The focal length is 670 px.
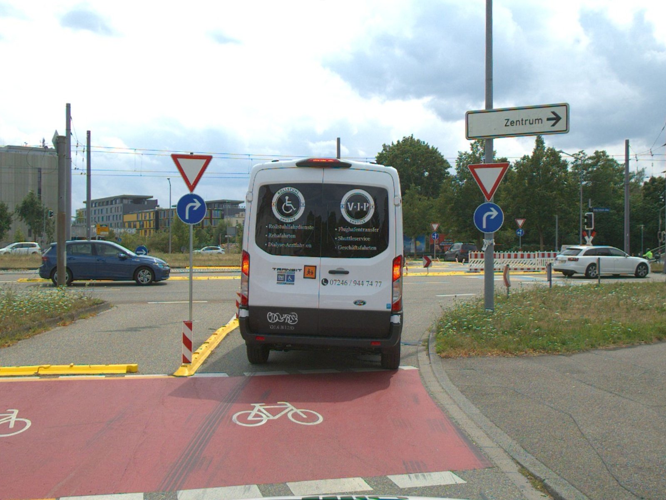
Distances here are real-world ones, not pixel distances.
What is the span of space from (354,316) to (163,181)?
7084mm

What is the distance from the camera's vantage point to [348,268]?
7675mm

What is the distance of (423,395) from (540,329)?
168 inches

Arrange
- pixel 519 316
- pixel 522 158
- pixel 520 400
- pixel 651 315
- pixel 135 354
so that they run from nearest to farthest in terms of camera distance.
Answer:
pixel 520 400, pixel 135 354, pixel 519 316, pixel 651 315, pixel 522 158

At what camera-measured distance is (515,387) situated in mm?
7498

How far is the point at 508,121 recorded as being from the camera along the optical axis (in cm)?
1355

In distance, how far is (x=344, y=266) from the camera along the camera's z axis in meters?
7.67

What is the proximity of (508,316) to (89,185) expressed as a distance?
132 feet

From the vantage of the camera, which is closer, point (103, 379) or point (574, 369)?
point (103, 379)

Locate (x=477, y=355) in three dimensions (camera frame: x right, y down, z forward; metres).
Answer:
(2.07, 1.44, 9.68)

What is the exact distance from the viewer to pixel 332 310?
7.70 meters

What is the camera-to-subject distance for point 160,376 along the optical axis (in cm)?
784

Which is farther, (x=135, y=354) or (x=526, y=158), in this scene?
(x=526, y=158)

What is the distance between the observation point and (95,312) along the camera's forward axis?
14269 mm

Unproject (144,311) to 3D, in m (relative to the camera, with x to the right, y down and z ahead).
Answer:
(-4.26, 1.32, 15.09)

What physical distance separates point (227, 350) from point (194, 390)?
8.53ft

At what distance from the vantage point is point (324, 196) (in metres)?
7.71

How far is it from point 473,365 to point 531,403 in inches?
85.4

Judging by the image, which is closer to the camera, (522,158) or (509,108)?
(509,108)

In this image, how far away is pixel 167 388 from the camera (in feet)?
25.6

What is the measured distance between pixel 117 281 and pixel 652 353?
19.2 metres

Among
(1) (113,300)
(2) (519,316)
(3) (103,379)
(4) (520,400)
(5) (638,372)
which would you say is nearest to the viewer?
(4) (520,400)

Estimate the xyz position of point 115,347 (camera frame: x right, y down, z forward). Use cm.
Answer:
(-321, 137, 984)
